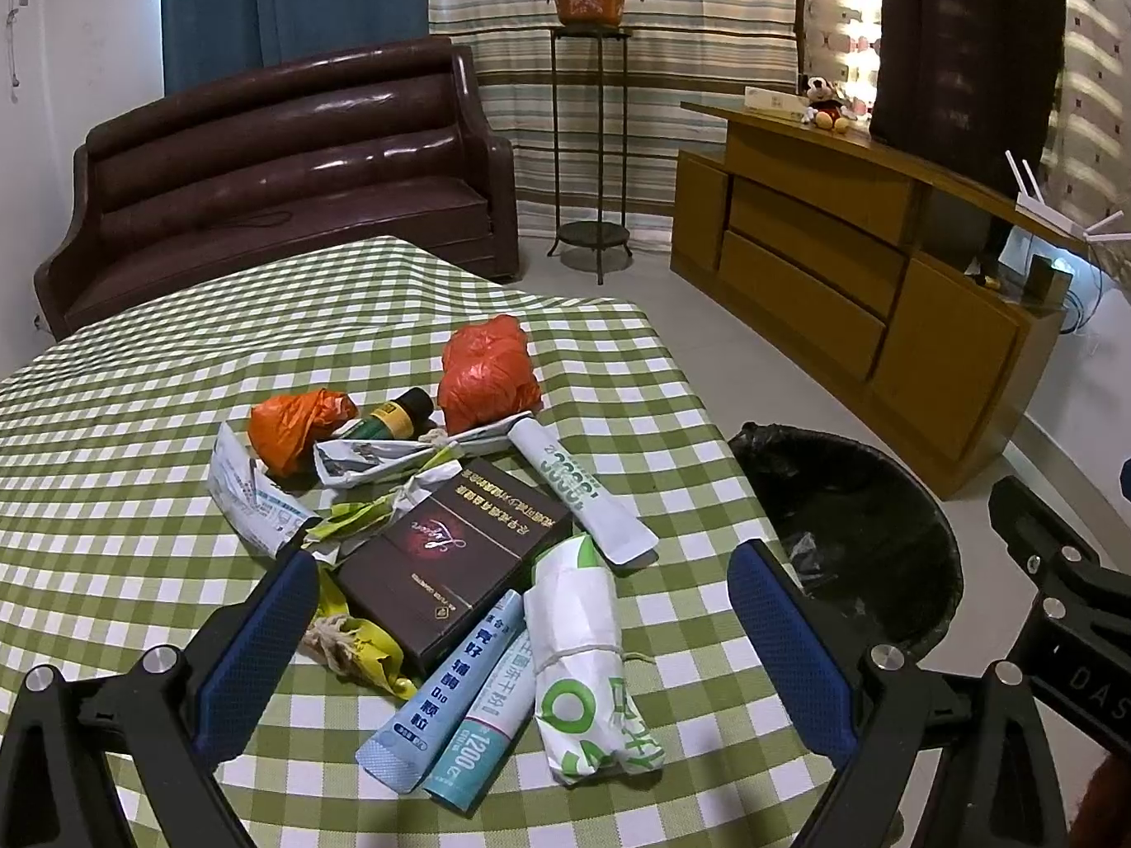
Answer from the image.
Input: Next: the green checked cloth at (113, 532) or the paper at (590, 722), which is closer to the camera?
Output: paper
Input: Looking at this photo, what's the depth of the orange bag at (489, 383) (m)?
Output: 0.244
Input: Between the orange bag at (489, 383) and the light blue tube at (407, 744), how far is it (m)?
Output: 0.165
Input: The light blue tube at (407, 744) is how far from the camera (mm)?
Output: 130
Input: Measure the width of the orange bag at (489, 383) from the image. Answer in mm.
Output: 49
